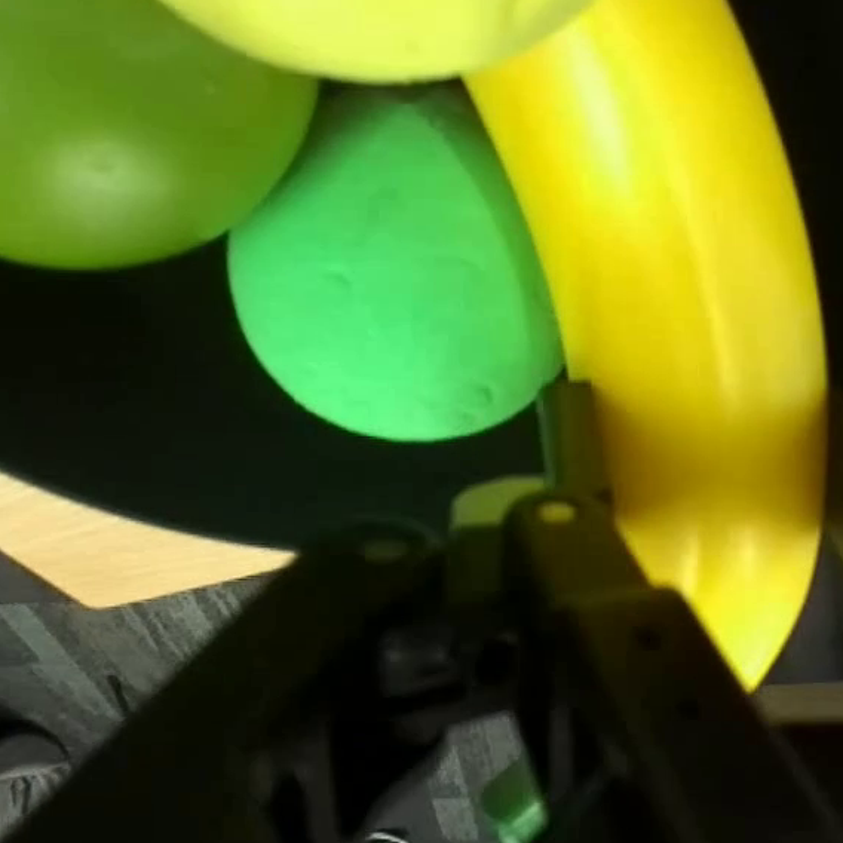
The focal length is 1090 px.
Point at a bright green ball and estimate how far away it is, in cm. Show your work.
Position in the image: (386, 273)
Edge pixels: (327, 101), (436, 440)
Size in the image = sqrt((436 - 327)^2 + (440 - 101)^2) = 356 px
Actual size: about 5.6 cm
Distance from the camera = focal length * actual size / size in the image = 1090 * 5.6 / 356 = 17.1 cm
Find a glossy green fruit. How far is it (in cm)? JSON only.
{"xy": [63, 129], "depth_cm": 13.0}
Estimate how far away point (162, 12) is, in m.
0.127
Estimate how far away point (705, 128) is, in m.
0.132
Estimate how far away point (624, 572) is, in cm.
11.1
